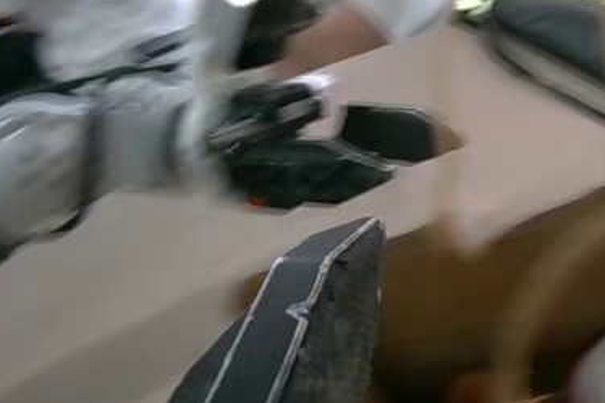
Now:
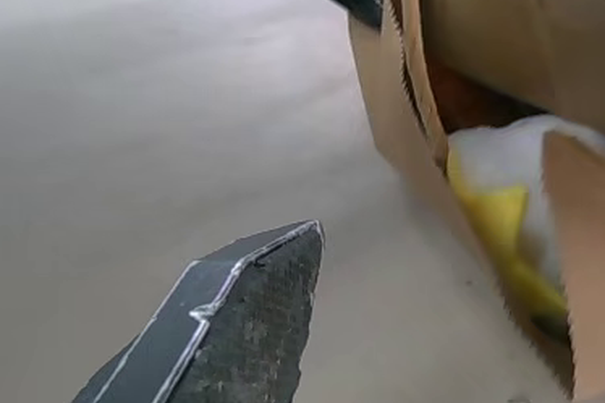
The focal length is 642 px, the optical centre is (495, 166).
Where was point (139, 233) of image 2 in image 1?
out of view
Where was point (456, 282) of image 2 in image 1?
out of view
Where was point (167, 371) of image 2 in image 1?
on the gripper
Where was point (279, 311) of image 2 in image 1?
on the gripper
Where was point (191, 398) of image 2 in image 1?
on the gripper
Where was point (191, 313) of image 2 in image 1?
on the gripper
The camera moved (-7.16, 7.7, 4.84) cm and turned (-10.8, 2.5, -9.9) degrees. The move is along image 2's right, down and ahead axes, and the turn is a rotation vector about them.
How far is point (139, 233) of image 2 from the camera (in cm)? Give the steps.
Match in image 1: out of view, so can't triangulate
Estimated depth ≈ 25.1 cm
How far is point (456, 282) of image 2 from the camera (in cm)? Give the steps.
Match in image 1: out of view, so can't triangulate
Estimated depth ≈ 25.0 cm
